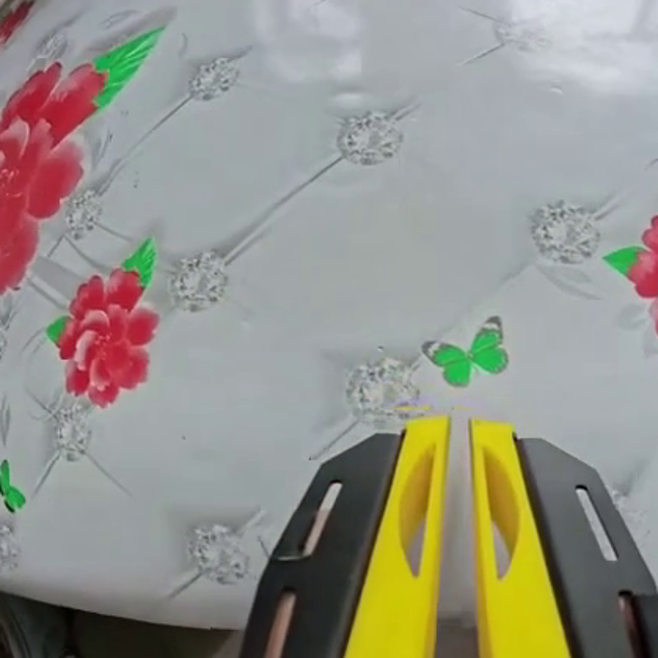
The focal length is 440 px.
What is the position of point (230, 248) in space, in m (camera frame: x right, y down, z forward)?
(-0.056, -0.045, 0.255)

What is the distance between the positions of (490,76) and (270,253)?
16.3 centimetres

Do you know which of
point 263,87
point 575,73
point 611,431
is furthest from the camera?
point 263,87

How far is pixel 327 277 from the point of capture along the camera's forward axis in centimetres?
23.5

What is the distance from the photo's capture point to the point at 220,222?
260 mm

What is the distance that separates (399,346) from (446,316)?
1.08 inches

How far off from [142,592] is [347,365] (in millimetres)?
192

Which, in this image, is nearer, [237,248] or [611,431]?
[611,431]

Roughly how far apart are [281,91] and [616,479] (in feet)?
0.96

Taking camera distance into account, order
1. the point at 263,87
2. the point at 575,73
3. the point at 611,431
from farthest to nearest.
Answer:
the point at 263,87, the point at 575,73, the point at 611,431

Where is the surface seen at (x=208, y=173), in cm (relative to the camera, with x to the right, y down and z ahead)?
(-7.6, -9.4, 26.9)

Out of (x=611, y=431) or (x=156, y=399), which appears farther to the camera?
(x=156, y=399)

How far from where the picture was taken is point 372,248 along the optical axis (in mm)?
232

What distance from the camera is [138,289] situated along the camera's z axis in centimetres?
26.8

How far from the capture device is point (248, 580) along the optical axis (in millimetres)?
215

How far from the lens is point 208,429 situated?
235 millimetres

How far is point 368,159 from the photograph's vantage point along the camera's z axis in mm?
243

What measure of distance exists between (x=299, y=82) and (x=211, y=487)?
239 millimetres

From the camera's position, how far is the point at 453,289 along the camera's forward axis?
0.710ft

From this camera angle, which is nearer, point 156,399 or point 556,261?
point 556,261

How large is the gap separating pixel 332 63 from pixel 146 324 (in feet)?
0.62

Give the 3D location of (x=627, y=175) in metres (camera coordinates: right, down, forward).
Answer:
(0.155, -0.094, 0.203)

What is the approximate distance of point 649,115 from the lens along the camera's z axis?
20.6cm
